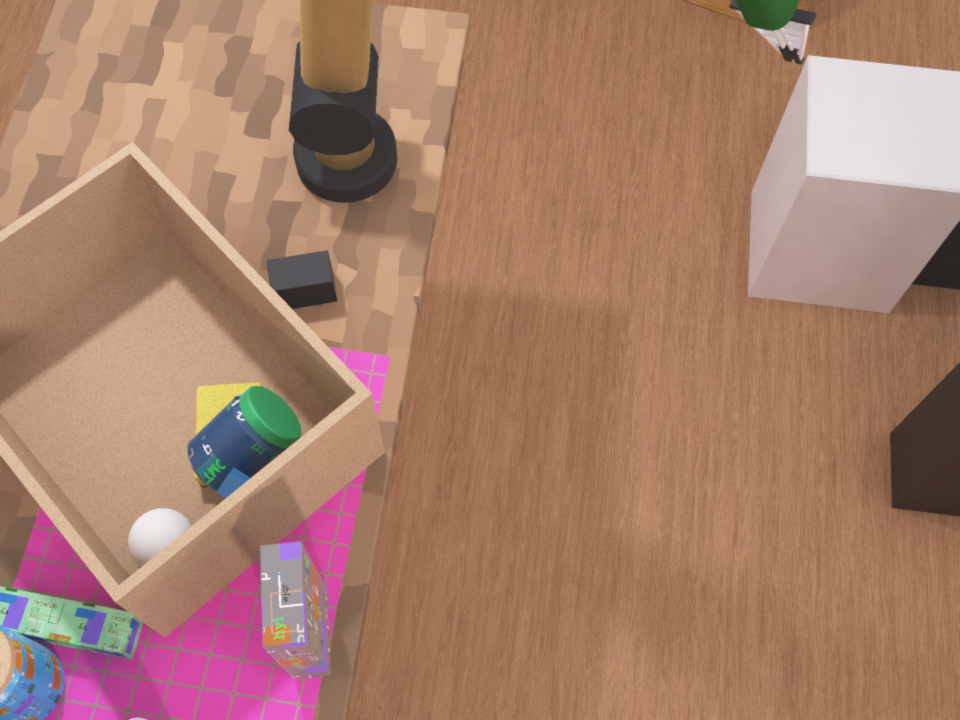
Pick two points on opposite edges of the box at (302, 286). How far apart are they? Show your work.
True size ~ 6.0 cm
Edge pixels: (297, 255), (306, 306)
Size in the image = sqrt((306 - 297)**2 + (306 - 255)**2) = 52 px
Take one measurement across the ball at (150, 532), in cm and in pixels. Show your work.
True size ~ 5.9 cm
Edge pixels: (129, 550), (177, 512)
Size in the image = sqrt((177 - 129)**2 + (550 - 512)**2) = 61 px
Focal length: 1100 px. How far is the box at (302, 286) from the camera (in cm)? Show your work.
Depth = focal length * true size / size in the image = 1100 * 6.0 / 52 = 126.9 cm
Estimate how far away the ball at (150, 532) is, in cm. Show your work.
Depth = focal length * true size / size in the image = 1100 * 5.9 / 61 = 106.4 cm
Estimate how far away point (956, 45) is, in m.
2.544
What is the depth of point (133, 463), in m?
1.209
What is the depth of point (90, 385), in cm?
124.7
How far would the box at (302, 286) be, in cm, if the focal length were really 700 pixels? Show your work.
Depth = focal length * true size / size in the image = 700 * 6.0 / 52 = 80.8 cm
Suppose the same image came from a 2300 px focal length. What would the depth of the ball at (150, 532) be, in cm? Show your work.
Depth = focal length * true size / size in the image = 2300 * 5.9 / 61 = 222.5 cm
